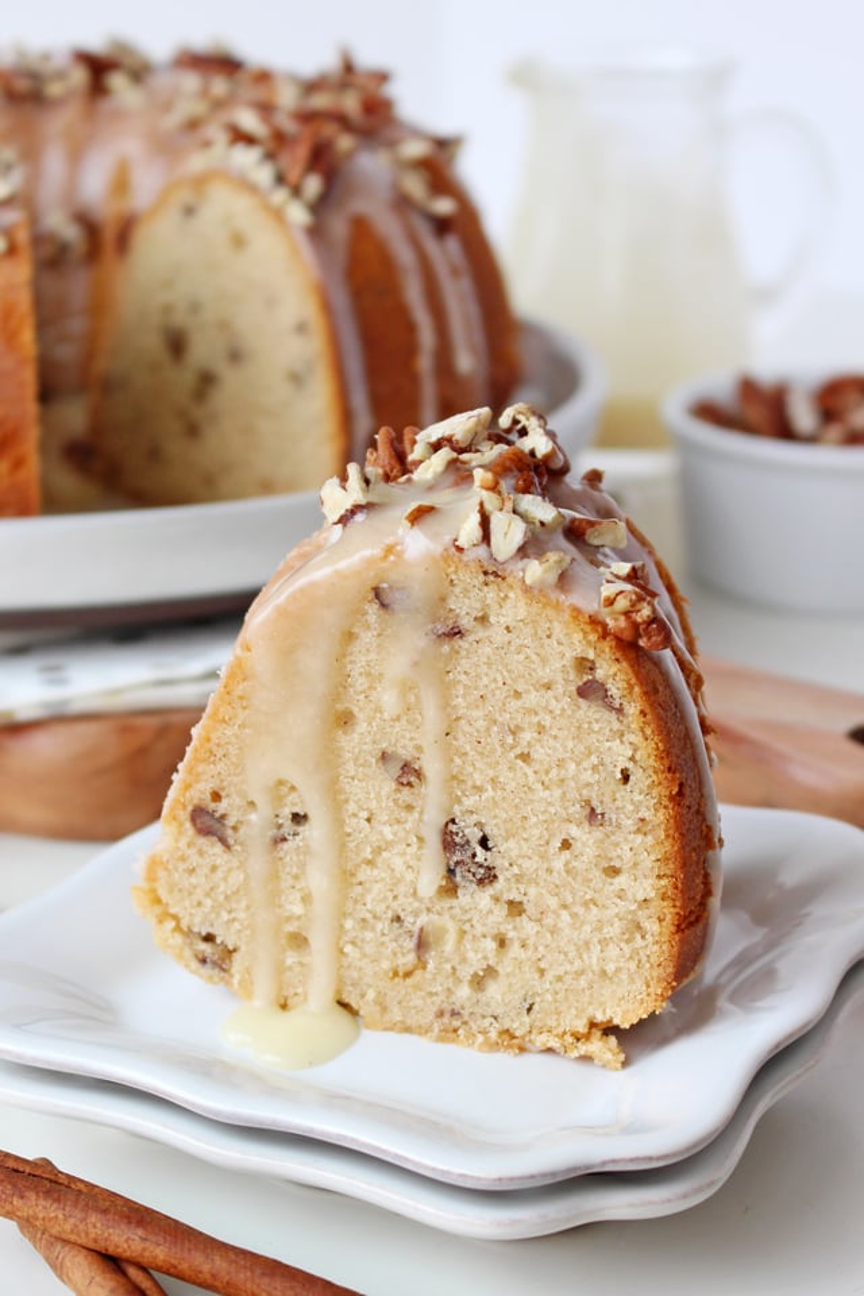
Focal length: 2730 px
Estimate the distance between the camera and the glass pitcher located at (645, 224). A rough figure will do. Reply in plain English.
Answer:
Somewhere near 744 mm.
Depth ordering question: the pitcher handle located at (809, 211) in front of the bundt cake located at (448, 767) relative to the camera? Write 1 for yes and 0 for no.
Answer:
0
Now find how far the pitcher handle located at (809, 211) is from the bundt cake located at (448, 767). A rough figure will do. Reply in plain English.
Answer:
About 348 mm, straight-line.
Now find how far the glass pitcher located at (645, 224) is from pixel (825, 381). A rough figure will do. Reply in plain English.
Answer:
I get 87 mm.
Kindly provide the distance between pixel (637, 326) and pixel (456, 371). A rough figure will do. Reply in plain English.
Answer:
I'd say 136 mm.
For this photo, is pixel (164, 359) or pixel (637, 326) closer to the camera? Reply in plain English.
Answer:
Closer: pixel (164, 359)
